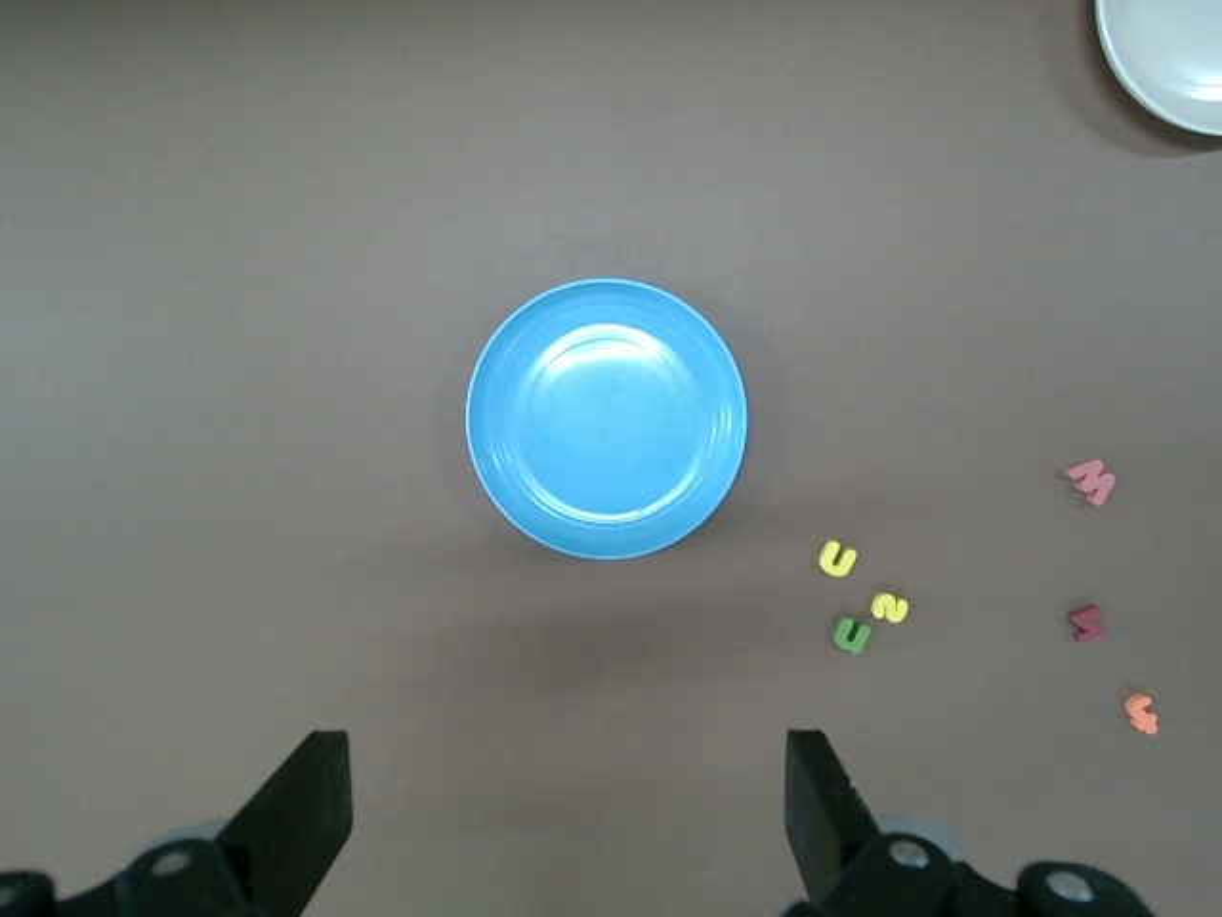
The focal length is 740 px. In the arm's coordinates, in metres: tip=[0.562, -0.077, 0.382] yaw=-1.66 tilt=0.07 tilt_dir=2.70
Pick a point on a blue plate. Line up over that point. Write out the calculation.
Blue plate: at (604, 400)
Spot straight below the gripper: (615, 471)
Gap right in the image ≈ -0.008 m
Gap up in the image ≈ 0.052 m
Image right, in the arm's axes = (cos(yaw), sin(yaw)) = (cos(-1.66), sin(-1.66)) = (-0.089, -0.996)
Image up, in the arm's axes = (-sin(yaw), cos(yaw)) = (0.996, -0.089)
Move = gap right * image right + gap up * image up = -0.008 * (-0.089, -0.996) + 0.052 * (0.996, -0.089) = (0.053, 0.003) m
Target = tip + move = (0.562, -0.077) + (0.053, 0.003) = (0.615, -0.074) m
Length of the move = sqrt(0.053^2 + 0.003^2) = 0.053 m
Lined up to begin with (within 0.02 m)? 0.053 >= 0.02, so no
